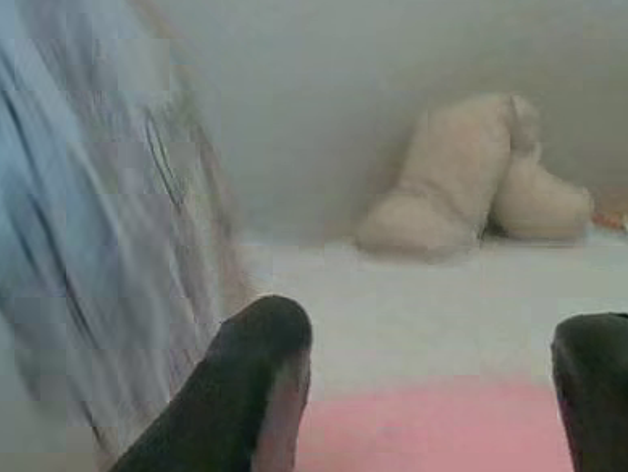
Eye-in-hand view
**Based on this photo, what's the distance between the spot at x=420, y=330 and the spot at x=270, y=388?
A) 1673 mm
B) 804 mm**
B) 804 mm

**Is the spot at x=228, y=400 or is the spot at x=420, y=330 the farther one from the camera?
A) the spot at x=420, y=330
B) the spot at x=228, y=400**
A) the spot at x=420, y=330

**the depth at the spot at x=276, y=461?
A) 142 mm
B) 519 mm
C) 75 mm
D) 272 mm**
C) 75 mm

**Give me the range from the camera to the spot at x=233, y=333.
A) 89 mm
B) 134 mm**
A) 89 mm

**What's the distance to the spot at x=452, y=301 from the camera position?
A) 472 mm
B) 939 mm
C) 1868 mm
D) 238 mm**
B) 939 mm

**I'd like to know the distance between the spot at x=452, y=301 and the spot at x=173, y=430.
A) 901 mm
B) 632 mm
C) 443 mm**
A) 901 mm

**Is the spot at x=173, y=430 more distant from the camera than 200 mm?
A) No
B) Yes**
A) No

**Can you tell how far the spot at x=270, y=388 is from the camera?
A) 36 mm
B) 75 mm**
B) 75 mm

